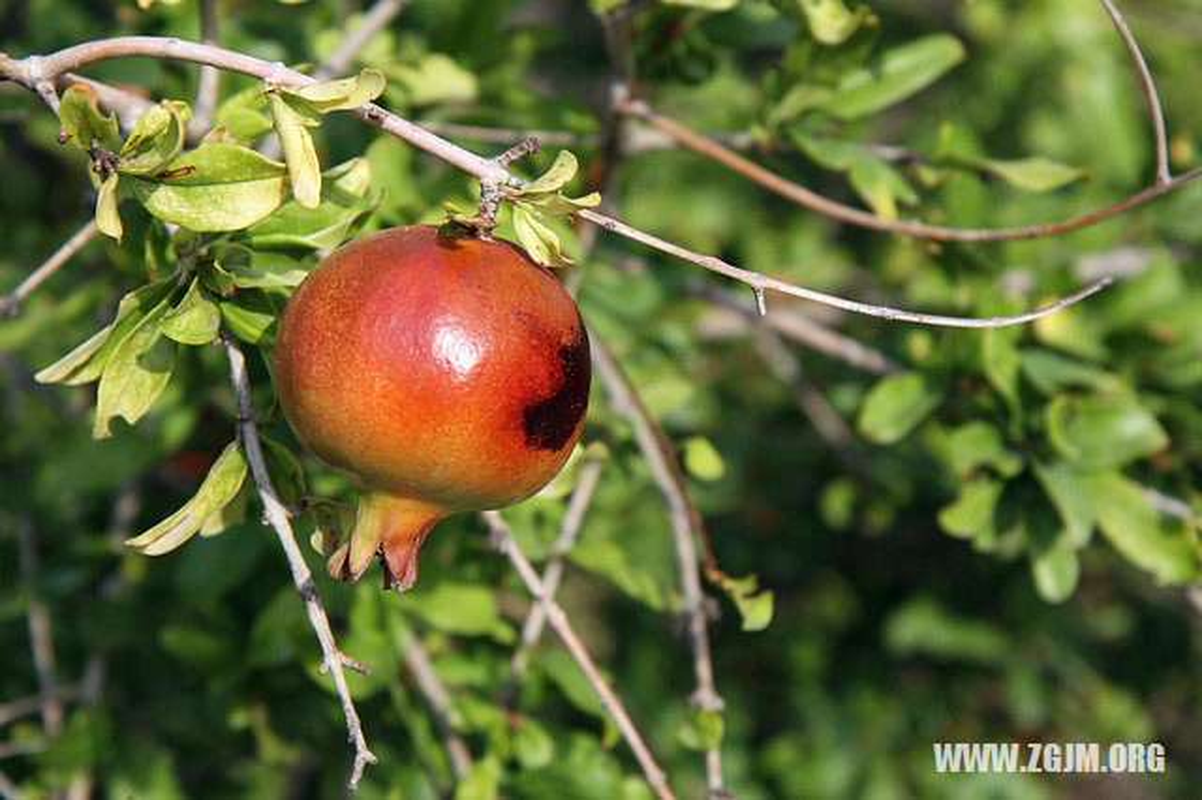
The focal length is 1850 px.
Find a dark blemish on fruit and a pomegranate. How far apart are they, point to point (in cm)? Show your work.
Dark blemish on fruit: pixel (562, 402), depth ≈ 44.6 cm
Pomegranate: pixel (429, 384), depth ≈ 42.7 cm
Gap across the image ≈ 3.1 cm
Depth gap = 44.6 - 42.7 = 1.9 cm
Total distance = √(gap across the image² + depth gap²) = √(3.1² + 1.9²) = 3.6 cm
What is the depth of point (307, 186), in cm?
45.1
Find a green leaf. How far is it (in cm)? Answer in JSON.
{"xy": [213, 188], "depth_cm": 47.0}
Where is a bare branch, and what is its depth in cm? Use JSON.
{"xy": [825, 297], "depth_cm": 43.6}
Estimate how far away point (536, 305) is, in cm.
44.2
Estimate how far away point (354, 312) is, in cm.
43.1
